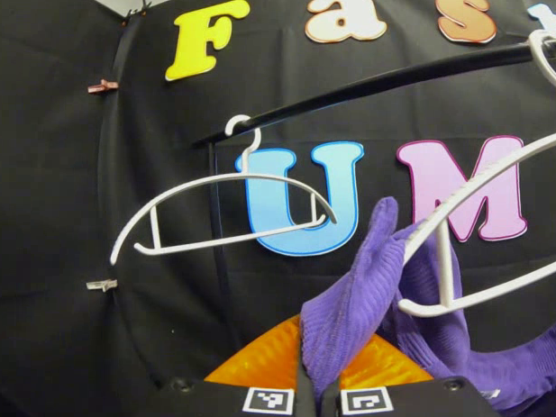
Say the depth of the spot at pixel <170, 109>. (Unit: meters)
0.804 m.
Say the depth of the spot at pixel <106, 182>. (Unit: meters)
0.836 m.
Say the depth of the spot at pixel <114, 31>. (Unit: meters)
0.800 m.
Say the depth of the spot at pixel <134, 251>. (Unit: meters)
0.876 m.
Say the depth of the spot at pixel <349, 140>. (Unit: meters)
0.685 m.
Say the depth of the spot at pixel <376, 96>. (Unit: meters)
0.653 m.
